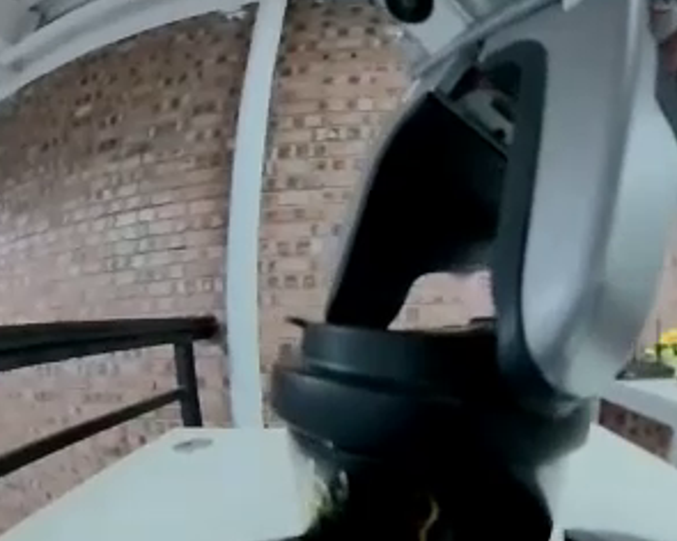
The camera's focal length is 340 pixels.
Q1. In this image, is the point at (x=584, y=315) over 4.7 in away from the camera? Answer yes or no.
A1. no

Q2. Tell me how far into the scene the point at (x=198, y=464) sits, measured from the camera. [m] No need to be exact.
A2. Somewhere near 0.43 m.

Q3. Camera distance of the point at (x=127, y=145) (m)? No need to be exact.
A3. The camera is 1.42 m from the point at (x=127, y=145).

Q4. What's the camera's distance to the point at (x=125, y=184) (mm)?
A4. Depth: 1391 mm.

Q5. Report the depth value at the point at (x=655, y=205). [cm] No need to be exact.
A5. I'd estimate 7 cm.

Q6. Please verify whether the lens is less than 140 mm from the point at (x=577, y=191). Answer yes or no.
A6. yes

